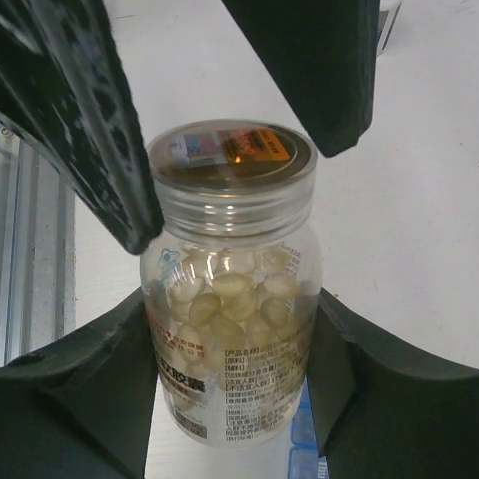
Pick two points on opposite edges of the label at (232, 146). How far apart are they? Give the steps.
Physical span ≈ 2.5 cm
Opposite edges: (171, 151), (281, 143)
Span in the image = √((281 - 171)² + (151 - 143)²) = 110 px
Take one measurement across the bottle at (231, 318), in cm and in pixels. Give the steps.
Physical span ≈ 9.4 cm
Opposite edges: (231, 120), (231, 446)
Span in the image = 446 - 120 = 326 px
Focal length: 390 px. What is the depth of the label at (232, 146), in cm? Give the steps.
Distance = focal length × physical span / span in the image = 390 × 2.5 / 110 = 8.9 cm
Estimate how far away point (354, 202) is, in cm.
37.4
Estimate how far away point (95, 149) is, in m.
0.064
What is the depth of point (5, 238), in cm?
38.1
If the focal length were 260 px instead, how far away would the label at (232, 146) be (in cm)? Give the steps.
Distance = focal length × physical span / span in the image = 260 × 2.5 / 110 = 5.9 cm
